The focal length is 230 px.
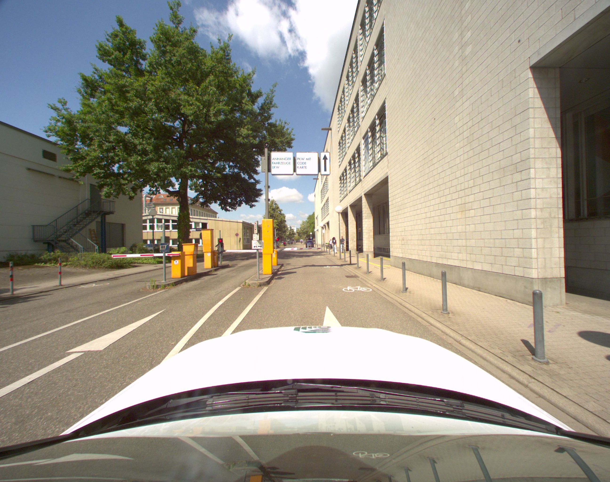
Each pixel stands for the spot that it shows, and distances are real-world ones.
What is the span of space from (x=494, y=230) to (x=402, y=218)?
5.08 m

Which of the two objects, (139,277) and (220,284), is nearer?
(220,284)

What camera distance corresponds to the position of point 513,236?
5.04m

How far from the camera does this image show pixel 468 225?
6360 millimetres

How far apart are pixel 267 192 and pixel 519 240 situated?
8780 mm

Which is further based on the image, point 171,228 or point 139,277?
point 171,228

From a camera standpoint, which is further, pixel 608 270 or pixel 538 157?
pixel 608 270

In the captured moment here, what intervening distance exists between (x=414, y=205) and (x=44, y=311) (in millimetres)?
11791

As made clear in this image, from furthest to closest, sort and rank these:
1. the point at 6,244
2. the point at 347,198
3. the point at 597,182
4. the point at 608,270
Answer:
the point at 347,198 → the point at 6,244 → the point at 597,182 → the point at 608,270

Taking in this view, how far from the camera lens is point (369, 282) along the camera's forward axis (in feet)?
26.1

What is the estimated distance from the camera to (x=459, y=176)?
264 inches

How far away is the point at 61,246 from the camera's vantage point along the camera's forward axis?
48.5 feet

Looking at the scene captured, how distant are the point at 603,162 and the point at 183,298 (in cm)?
1250

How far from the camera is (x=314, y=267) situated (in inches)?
491

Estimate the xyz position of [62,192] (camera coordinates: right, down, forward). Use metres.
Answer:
(-18.18, -3.40, 16.78)

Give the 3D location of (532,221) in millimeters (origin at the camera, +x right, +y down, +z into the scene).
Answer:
(4556, -375, 4657)

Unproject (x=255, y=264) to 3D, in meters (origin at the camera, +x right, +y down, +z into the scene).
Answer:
(-3.45, 1.57, 14.63)

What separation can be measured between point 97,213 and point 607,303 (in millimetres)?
28231

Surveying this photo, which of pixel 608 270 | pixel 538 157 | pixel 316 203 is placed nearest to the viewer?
pixel 538 157

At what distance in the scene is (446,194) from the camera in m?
7.30

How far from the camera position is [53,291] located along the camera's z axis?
8078mm

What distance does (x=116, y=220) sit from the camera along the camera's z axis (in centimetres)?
2139

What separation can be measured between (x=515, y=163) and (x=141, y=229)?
2998 cm
